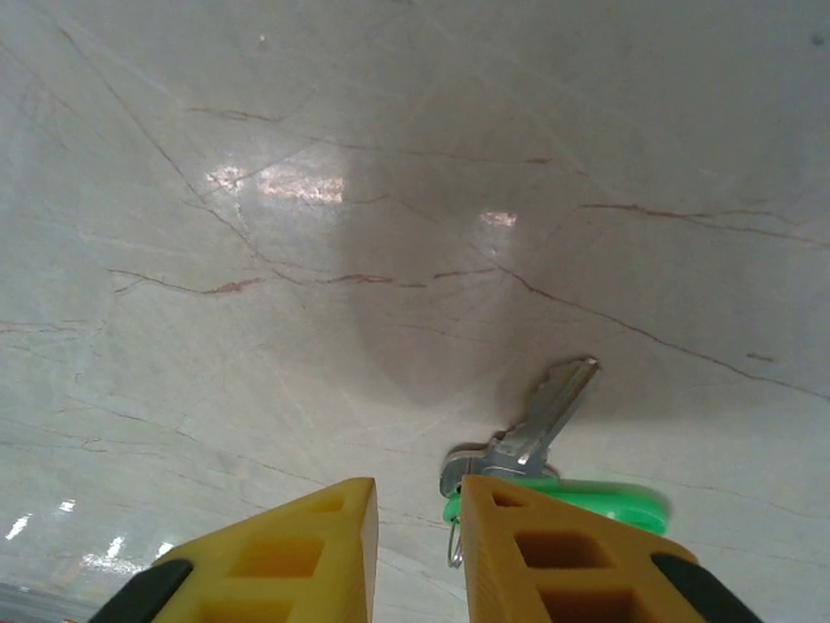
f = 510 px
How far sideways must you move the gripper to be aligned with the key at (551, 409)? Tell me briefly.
Looks like 0.025 m to the right.
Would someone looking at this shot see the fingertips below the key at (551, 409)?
Yes.
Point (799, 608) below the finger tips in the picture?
Yes.
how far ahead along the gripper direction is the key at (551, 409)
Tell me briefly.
0.008 m forward.
